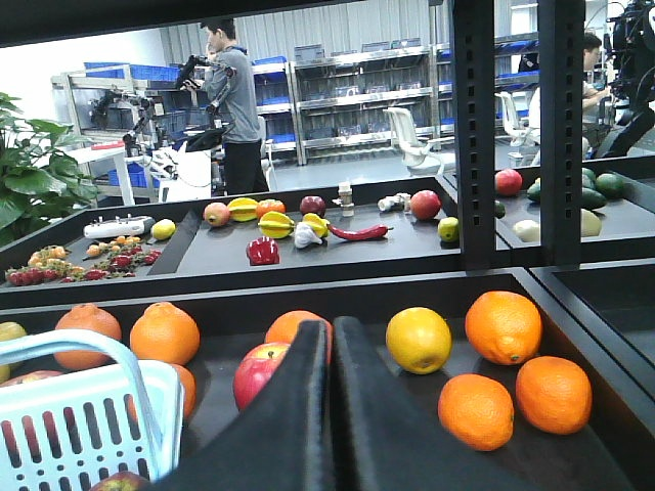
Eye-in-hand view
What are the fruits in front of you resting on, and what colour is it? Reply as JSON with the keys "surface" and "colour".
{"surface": "shelf", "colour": "black"}
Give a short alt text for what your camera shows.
Robot gripper facing shelves of assorted produce
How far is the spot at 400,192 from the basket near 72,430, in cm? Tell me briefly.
Somewhere around 120.1 centimetres.
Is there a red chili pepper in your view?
Yes, a red chili pepper is lying on the shelf beyond the nearest one.
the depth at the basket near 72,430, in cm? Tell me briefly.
It's roughly 47.1 centimetres from the lens.
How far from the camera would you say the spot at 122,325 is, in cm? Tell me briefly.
85.2 centimetres or so.
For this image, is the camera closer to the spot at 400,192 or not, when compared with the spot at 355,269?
No
